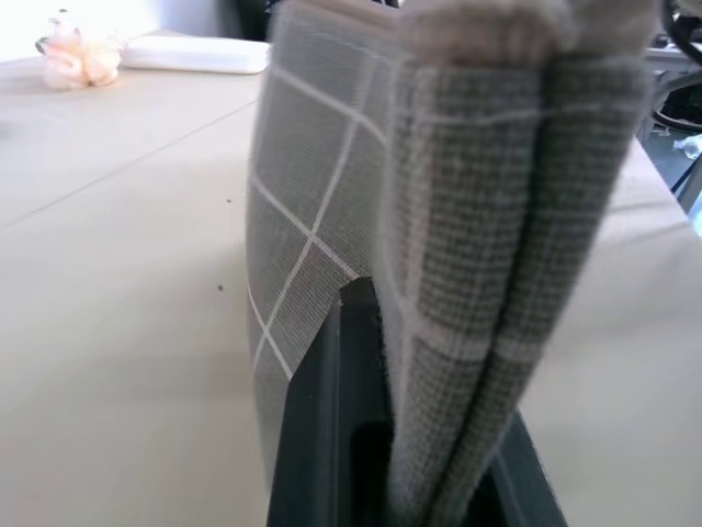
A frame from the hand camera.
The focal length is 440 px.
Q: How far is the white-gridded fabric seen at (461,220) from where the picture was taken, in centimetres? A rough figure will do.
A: Looks like 5 cm.
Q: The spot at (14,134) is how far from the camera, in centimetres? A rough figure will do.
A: Roughly 38 cm from the viewpoint.
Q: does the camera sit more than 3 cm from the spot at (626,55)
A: Yes.
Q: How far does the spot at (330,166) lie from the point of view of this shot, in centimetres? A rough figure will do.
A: Roughly 11 cm from the viewpoint.
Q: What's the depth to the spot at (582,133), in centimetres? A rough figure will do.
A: It's roughly 5 cm from the lens.
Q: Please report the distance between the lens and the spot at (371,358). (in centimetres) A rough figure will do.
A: Approximately 6 cm.
